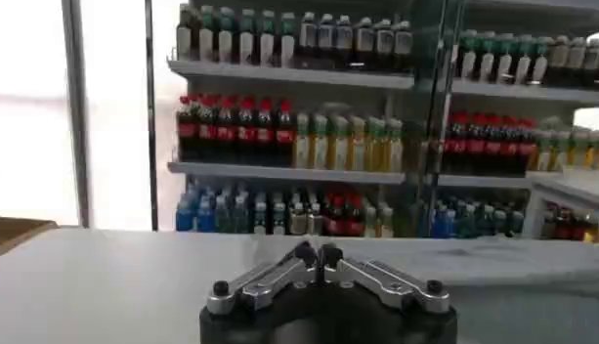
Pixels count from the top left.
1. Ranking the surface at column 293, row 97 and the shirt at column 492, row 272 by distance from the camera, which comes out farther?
The surface at column 293, row 97.
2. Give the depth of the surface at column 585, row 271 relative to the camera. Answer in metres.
0.41 meters.
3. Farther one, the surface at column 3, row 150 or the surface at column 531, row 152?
The surface at column 3, row 150.
